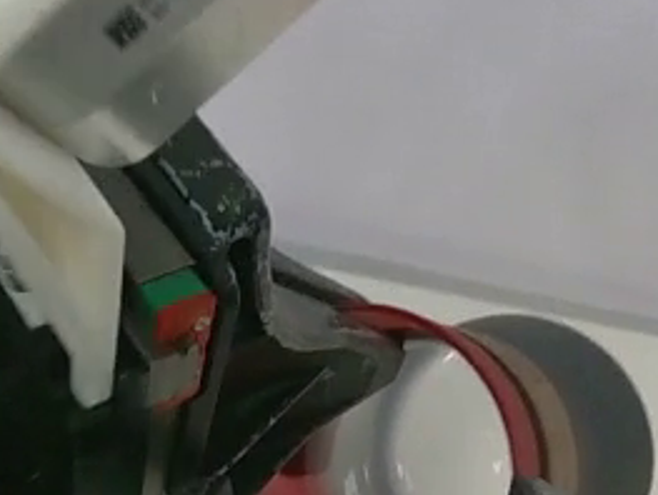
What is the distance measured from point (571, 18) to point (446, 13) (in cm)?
6.8

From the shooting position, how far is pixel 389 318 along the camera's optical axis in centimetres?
21.5

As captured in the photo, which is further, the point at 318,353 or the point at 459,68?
the point at 459,68

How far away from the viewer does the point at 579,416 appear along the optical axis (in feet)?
0.813

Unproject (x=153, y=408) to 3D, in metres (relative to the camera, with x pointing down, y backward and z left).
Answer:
(0.021, -0.126, 0.023)

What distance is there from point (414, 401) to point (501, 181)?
15.94 inches

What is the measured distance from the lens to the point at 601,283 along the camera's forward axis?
0.656 meters

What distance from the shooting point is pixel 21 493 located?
5.28 inches

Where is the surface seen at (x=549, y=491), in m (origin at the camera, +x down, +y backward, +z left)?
(0.034, -0.132, -0.031)

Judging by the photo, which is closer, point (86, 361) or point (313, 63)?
point (86, 361)

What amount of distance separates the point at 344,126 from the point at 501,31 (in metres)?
0.137

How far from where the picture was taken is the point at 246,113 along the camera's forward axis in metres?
0.670

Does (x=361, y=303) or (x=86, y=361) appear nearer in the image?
(x=86, y=361)

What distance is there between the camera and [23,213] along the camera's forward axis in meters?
0.105

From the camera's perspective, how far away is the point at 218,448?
18.3 cm

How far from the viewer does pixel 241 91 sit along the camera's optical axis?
0.657 m

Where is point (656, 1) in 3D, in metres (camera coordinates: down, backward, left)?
(-0.120, -0.492, -0.161)

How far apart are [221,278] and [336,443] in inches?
4.72

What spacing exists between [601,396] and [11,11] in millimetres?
219

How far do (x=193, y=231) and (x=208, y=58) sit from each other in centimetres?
2.9

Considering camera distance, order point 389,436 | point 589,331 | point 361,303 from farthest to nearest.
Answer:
point 589,331 > point 389,436 > point 361,303

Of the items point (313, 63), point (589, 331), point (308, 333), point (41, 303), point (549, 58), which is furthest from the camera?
point (589, 331)

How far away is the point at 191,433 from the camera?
0.140 metres
